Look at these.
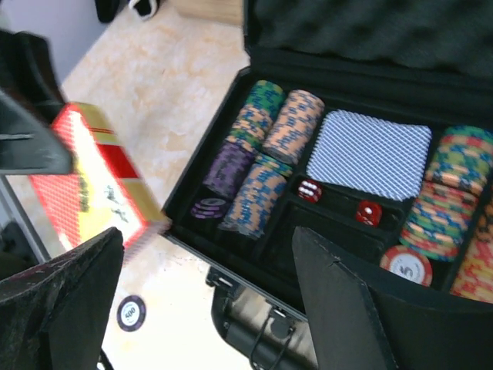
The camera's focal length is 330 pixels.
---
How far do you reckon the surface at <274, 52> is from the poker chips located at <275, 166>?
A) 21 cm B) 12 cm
B) 12 cm
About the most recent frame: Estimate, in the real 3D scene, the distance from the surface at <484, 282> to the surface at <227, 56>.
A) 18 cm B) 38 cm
B) 38 cm
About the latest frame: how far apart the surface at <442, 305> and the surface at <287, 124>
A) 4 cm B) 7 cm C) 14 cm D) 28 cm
D) 28 cm
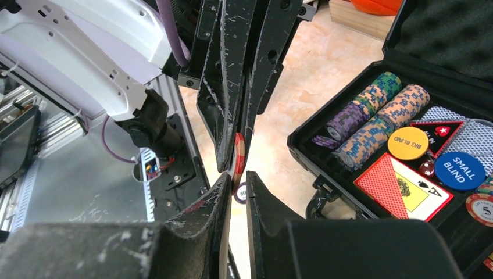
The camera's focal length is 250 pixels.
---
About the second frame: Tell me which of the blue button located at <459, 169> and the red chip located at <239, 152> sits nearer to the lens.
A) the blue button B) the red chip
B) the red chip
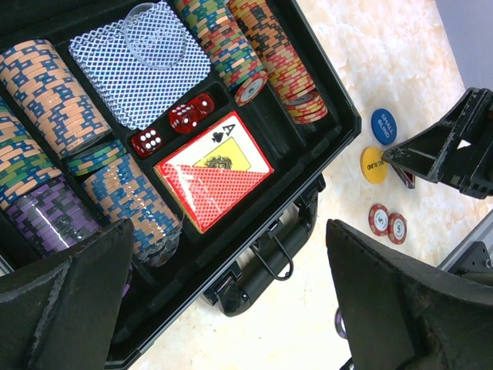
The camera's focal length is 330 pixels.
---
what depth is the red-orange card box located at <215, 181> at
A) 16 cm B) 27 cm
B) 27 cm
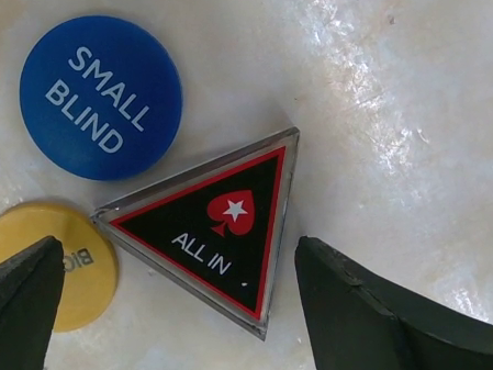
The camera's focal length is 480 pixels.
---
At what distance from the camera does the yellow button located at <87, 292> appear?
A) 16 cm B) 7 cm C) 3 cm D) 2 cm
A) 16 cm
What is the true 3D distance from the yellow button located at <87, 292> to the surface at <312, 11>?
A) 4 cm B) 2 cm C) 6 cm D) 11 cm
D) 11 cm
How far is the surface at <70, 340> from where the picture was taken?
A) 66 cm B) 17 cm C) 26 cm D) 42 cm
B) 17 cm
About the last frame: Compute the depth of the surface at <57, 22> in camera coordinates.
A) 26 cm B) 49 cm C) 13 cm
C) 13 cm
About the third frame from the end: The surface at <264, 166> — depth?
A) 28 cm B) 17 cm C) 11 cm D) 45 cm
D) 45 cm
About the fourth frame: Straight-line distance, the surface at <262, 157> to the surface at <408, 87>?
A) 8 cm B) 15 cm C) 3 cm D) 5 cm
D) 5 cm
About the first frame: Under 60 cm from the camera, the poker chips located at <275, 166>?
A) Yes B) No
A) Yes
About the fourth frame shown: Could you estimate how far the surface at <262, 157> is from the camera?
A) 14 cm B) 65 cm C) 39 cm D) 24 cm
A) 14 cm
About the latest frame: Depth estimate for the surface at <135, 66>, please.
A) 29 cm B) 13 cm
B) 13 cm
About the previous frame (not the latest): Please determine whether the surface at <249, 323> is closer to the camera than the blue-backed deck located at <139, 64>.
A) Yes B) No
B) No
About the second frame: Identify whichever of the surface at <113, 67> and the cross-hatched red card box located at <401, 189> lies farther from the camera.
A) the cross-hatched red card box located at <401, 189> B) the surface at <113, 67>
B) the surface at <113, 67>
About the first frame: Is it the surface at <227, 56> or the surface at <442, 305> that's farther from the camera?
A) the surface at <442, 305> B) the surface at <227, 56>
B) the surface at <227, 56>
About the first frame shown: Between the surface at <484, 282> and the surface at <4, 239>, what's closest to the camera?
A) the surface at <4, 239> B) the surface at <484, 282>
B) the surface at <484, 282>
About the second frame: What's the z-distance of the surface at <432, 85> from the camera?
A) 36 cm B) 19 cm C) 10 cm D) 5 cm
A) 36 cm
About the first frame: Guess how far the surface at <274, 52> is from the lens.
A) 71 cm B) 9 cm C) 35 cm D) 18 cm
C) 35 cm
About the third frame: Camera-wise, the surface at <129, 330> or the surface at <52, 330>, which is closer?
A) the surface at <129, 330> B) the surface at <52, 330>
B) the surface at <52, 330>
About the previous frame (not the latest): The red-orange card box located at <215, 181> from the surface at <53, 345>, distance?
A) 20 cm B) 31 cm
A) 20 cm
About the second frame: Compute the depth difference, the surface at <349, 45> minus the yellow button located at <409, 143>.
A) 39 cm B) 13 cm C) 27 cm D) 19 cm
D) 19 cm
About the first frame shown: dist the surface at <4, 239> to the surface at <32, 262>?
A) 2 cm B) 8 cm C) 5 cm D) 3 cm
B) 8 cm
